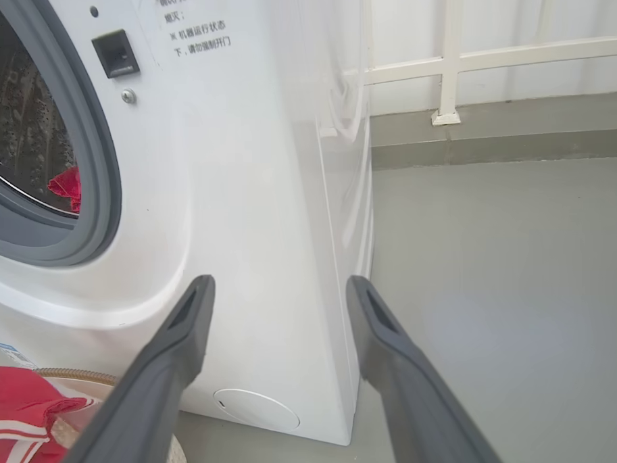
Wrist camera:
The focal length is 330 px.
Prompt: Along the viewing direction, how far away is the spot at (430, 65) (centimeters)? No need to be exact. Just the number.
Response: 81

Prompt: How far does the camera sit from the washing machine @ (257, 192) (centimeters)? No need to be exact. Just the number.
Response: 18

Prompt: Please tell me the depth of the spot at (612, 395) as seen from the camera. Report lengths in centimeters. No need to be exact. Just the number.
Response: 42

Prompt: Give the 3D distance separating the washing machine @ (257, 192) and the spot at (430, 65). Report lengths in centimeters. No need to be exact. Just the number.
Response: 79

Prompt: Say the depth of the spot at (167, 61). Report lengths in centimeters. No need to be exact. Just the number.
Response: 14

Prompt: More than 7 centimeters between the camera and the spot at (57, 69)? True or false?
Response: True.

